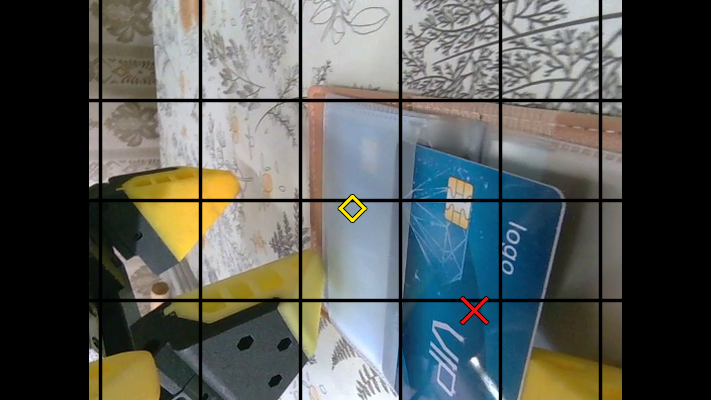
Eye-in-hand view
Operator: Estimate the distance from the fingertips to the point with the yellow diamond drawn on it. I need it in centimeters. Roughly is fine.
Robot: 6
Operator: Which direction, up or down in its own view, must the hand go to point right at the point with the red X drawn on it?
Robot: up
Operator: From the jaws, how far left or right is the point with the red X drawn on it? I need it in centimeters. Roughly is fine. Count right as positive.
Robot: +4
